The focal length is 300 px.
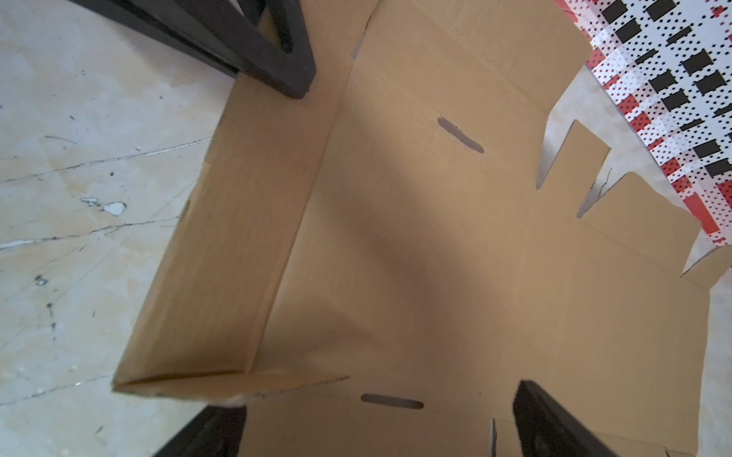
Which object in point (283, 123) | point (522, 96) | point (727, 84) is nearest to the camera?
point (283, 123)

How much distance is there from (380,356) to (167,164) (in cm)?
13.9

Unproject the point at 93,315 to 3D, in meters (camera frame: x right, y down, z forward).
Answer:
(-0.110, 0.033, 0.125)

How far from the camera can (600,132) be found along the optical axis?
34.2 cm

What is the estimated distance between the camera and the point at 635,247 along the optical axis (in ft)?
0.83

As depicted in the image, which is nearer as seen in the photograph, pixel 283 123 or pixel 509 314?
pixel 283 123

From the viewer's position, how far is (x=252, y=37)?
94 millimetres

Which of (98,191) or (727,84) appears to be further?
(727,84)

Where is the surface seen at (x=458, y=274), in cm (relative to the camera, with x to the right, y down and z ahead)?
(5.7, 2.6, 18.3)

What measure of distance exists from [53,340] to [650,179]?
54.6 centimetres

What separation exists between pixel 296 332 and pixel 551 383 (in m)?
0.19

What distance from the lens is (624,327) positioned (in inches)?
9.52

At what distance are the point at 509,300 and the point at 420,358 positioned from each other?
7.6 cm

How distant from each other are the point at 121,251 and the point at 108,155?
4.2cm

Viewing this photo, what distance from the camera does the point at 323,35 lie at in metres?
0.14

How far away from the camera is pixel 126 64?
0.508ft

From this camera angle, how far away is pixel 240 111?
0.10 m

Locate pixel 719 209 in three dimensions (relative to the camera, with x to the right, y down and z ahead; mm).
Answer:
(515, -26, 417)

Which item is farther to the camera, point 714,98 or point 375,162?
point 714,98

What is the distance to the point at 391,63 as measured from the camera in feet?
0.54

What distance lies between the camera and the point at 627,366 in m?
0.24

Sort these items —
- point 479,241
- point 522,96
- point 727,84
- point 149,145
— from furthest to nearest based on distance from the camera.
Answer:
point 727,84
point 522,96
point 479,241
point 149,145

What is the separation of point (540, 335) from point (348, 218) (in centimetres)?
16.3
